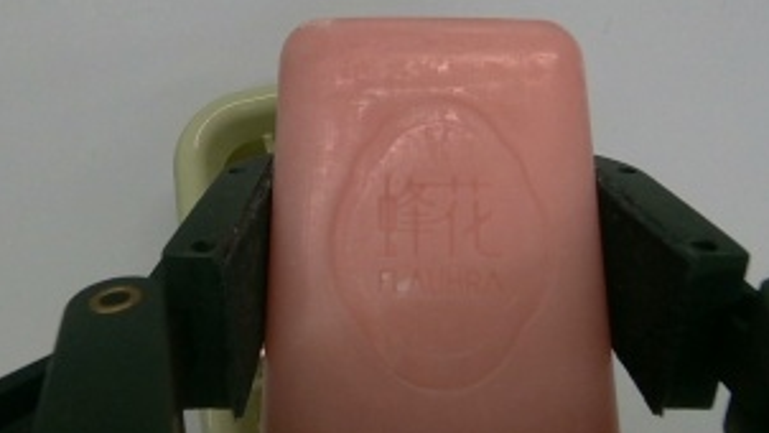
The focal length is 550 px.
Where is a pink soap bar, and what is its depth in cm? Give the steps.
Location: (439, 334)
Opposite edges: (273, 244), (597, 244)
Size in pixels = 597 - 273 = 324 px
Real size ~ 4.5 cm
Depth = focal length * real size / size in pixels = 550 * 4.5 / 324 = 7.6 cm
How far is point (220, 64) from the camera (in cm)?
19.5
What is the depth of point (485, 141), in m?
0.077
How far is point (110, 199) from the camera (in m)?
0.174
